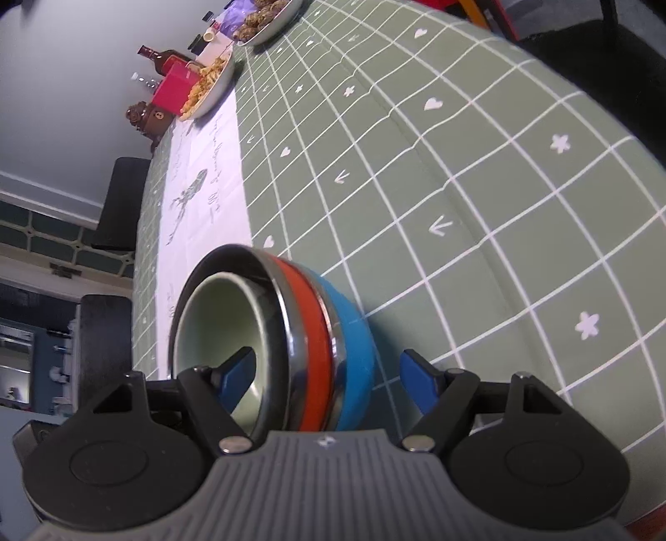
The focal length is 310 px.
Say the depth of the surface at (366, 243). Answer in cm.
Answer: 22.1 cm
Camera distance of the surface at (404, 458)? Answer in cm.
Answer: 5.2 cm
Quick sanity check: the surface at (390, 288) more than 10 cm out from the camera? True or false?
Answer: true
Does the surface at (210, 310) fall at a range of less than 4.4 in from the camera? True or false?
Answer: false
